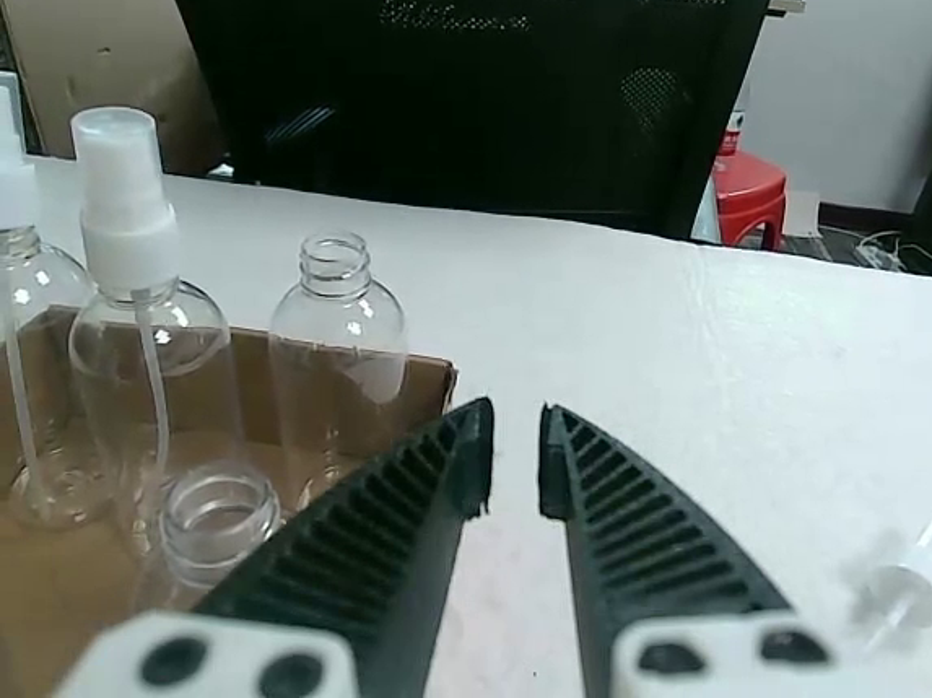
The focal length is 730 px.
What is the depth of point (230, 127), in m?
0.685
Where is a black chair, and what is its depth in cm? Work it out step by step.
Position in the image: (474, 64)
Edge pixels: (204, 78), (744, 78)
Size in the image = 744 - 204 = 540 px
Actual size ≈ 46.5 cm
Depth = focal length * actual size / size in the image = 730 * 46.5 / 540 = 62.9 cm
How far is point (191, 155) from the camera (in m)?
1.664
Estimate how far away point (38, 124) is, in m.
1.208
